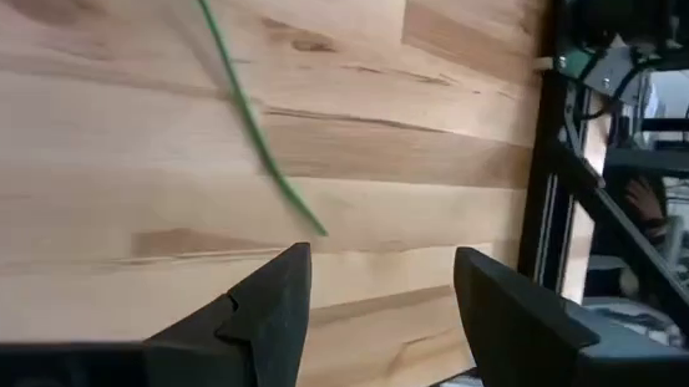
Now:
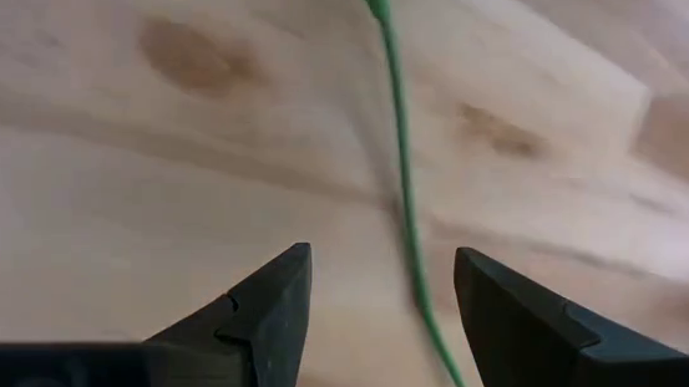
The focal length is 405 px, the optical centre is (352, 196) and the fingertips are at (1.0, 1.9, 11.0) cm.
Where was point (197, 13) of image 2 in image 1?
out of view
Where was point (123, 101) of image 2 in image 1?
out of view
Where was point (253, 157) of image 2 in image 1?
[112, 71]
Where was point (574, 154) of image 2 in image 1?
[358, 48]
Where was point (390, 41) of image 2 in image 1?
out of view
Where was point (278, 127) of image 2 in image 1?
[125, 46]
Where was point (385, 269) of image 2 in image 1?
[237, 145]
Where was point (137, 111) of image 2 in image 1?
[9, 42]
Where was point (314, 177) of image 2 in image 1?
[164, 82]
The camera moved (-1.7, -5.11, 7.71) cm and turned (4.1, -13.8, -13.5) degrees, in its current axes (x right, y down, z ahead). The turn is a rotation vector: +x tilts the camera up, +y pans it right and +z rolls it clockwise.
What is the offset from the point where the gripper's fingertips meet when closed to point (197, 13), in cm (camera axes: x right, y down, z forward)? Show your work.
Same point in image 1: out of view, so can't triangulate
Depth by eye ≈ 11.8 cm
Right of the camera = (x − centre x) × depth ÷ focal length = (197 − 352) × 11.8 ÷ 405 = -4.5 cm
Down from the camera = (y − centre y) × depth ÷ focal length = (13 − 196) × 11.8 ÷ 405 = -5.3 cm
From the fingertips = (right, down, depth) − fingertips = (-4.5, -5.3, 11.8) − (1.0, 1.9, 11.0) = (-5.5, -7.2, 0.8) cm
Between the fingers? no
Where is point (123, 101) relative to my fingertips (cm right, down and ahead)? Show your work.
Same point in image 1: out of view, so can't triangulate
Depth by eye ≈ 11.6 cm
Right of the camera = (x − centre x) × depth ÷ focal length = (123 − 352) × 11.6 ÷ 405 = -6.6 cm
Down from the camera = (y − centre y) × depth ÷ focal length = (101 − 196) × 11.6 ÷ 405 = -2.7 cm
From the fingertips = (right, down, depth) − fingertips = (-6.6, -2.7, 11.6) − (1.0, 1.9, 11.0) = (-7.6, -4.6, 0.6) cm
Between the fingers? no
